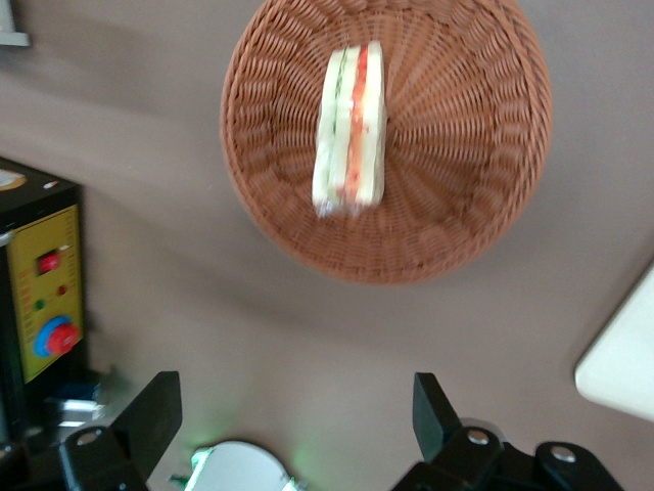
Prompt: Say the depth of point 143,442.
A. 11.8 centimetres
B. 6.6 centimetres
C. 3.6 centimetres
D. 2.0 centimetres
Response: A. 11.8 centimetres

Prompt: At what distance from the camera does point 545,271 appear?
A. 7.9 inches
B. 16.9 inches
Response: B. 16.9 inches

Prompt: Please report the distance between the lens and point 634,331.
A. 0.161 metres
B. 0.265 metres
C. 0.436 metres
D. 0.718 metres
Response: C. 0.436 metres

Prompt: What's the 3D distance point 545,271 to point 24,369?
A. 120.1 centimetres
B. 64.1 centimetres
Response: B. 64.1 centimetres

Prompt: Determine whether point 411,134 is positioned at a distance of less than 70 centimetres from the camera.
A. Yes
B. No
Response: A. Yes

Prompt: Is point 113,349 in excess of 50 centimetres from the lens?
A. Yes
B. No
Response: A. Yes

